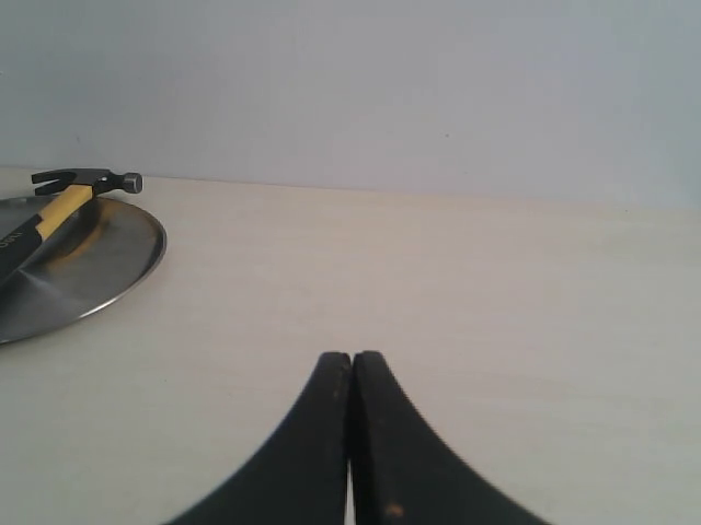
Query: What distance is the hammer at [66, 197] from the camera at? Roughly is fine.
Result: approx. 0.57 m
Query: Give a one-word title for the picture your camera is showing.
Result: Workbench
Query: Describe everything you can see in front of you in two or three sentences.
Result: A hammer with a yellow and black handle rests on a round, shiny metal plate at the left edge of a pale tabletop. The rest of the table is bare, with a plain light grey wall behind it. The two dark fingers of my gripper reach in from the bottom of the view.
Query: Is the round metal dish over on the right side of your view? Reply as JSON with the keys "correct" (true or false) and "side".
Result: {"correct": false, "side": "left"}
